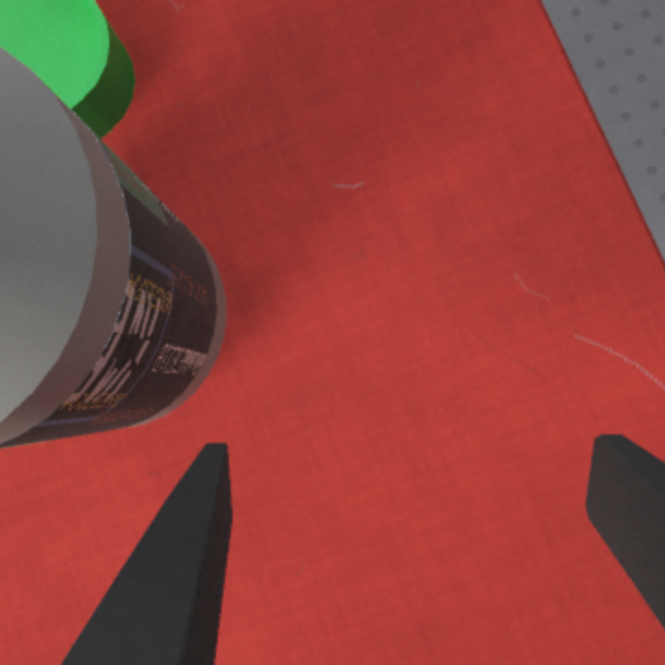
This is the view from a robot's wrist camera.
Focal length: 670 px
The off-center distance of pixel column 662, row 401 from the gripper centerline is 3.1 inches to the right.
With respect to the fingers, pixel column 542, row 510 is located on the right.
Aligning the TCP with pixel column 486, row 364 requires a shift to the right.
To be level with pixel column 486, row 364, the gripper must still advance 2.9 inches.
